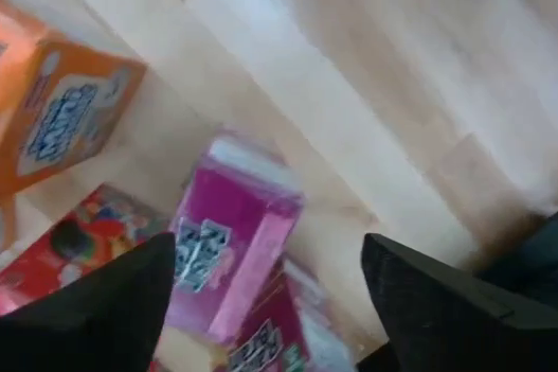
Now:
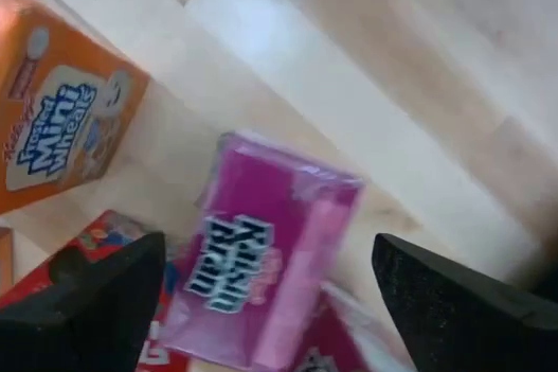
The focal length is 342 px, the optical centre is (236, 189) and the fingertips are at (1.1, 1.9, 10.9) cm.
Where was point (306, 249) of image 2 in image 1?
[255, 250]
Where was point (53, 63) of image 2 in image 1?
[62, 74]
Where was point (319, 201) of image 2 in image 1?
[269, 215]
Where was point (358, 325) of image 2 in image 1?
[308, 305]
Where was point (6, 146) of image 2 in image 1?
[20, 143]
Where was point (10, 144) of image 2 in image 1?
[23, 141]
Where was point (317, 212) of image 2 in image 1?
[266, 223]
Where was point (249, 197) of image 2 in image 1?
[215, 206]
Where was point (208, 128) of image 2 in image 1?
[196, 117]
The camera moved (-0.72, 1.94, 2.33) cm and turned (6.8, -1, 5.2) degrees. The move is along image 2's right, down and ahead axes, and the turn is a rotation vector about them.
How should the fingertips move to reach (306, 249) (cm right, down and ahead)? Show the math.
In image 1: (255, 250)
Lens distortion: small
Corrected for the turn = (255, 250) rotated by (-6.8, 1, -5.2) degrees = (269, 291)
Parallax in y = 291 − 249 = 42 px
Pixels from centre = 291 − 189 = 102 px
Depth = (focal length × move down − pixels from centre × move ahead) / parallax = (342 × 1.94 − 102 × 2.33) / 42 = (663.48 − 237.66) / 42 = 425.82 / 42 = 10.1 cm
Right of the camera = (x − centre x) × depth / focal length = (306 − 236) × 10.1 / 342 = 2.1 cm
Down from the camera = (y − centre y) × depth / focal length = (249 − 189) × 10.1 / 342 = 1.8 cm
From the fingertips = (right, down, depth) − fingertips = (2.1, 1.8, 10.1) − (1.1, 1.9, 10.9) = (1.0, -0.1, -0.8) cm
Between the fingers? yes
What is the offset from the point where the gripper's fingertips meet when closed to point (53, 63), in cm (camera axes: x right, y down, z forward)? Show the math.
In image 1: (62, 74)
Lens distortion: small
Corrected for the turn = (62, 74) rotated by (-6.8, 1, -5.2) degrees = (67, 134)
Parallax in y = 134 − 63 = 71 px
Pixels from centre = 134 − 189 = -55 px
Depth = (focal length × move down − pixels from centre × move ahead) / parallax = (342 × 1.94 − (-55) × 2.33) / 71 = (663.48 − (-128.15)) / 71 = 791.63 / 71 = 11.1 cm
Right of the camera = (x − centre x) × depth / focal length = (53 − 236) × 11.1 / 342 = -5.9 cm
Down from the camera = (y − centre y) × depth / focal length = (63 − 189) × 11.1 / 342 = -4.1 cm
From the fingertips = (right, down, depth) − fingertips = (-5.9, -4.1, 11.1) − (1.1, 1.9, 10.9) = (-7.0, -6.0, 0.2) cm
Between the fingers? no
